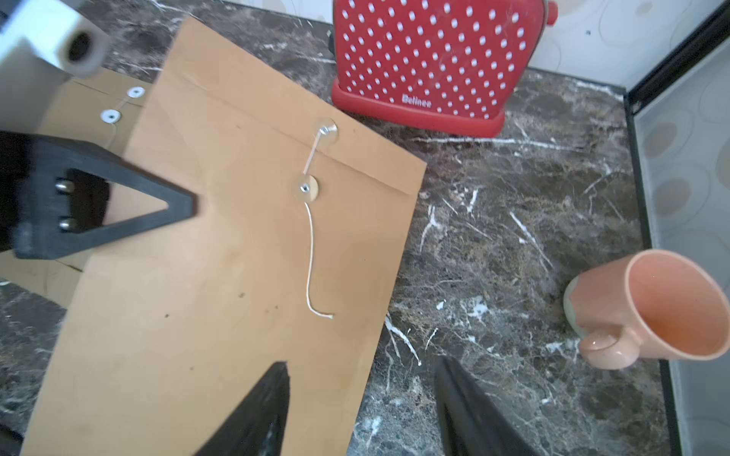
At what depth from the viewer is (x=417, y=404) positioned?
277 millimetres

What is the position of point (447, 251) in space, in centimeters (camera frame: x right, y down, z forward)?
(11.2, 3.1, 34.3)

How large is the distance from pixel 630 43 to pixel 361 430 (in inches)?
27.48

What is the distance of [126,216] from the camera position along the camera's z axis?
0.558 ft

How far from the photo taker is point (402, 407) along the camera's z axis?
27.6 centimetres

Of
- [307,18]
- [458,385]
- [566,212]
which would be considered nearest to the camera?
[458,385]

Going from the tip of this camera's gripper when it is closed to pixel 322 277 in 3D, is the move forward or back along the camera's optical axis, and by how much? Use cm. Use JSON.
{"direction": "forward", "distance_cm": 13.8}

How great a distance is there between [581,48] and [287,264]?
620 mm

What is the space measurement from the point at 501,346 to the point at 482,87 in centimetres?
30.5

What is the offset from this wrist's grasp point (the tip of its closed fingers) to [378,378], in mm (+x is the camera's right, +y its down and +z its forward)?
(16, 108, 191)

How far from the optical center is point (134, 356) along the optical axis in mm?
180

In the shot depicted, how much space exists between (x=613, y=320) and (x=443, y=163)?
0.260 meters

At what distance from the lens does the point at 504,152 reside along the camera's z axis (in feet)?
1.335

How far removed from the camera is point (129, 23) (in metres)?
0.526

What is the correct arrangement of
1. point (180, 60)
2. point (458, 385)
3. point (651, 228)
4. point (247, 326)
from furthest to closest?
point (651, 228) → point (247, 326) → point (180, 60) → point (458, 385)

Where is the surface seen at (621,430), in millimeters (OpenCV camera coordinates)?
(272, 201, 269)

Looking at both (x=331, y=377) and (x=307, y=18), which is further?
(x=307, y=18)

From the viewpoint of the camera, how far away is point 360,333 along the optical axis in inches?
9.99

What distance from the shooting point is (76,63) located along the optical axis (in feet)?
0.514

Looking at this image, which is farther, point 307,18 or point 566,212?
point 307,18

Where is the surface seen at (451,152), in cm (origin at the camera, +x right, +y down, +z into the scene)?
(13.9, -11.0, 40.6)

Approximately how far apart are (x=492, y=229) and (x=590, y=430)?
22.4 cm

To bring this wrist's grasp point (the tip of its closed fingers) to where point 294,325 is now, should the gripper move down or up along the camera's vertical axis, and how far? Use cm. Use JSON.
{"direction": "down", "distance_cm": 3.0}

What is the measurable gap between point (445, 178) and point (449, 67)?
0.136 metres

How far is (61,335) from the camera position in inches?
6.39

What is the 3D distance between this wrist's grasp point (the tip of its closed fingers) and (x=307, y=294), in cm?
14.2

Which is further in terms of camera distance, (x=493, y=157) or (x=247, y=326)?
(x=493, y=157)
